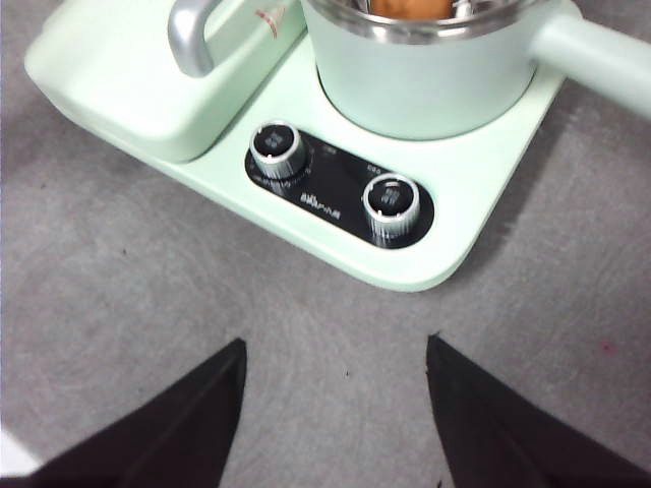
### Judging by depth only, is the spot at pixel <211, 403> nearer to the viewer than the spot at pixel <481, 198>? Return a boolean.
True

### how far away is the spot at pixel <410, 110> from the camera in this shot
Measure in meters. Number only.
0.277

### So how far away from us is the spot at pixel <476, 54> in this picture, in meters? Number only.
0.238

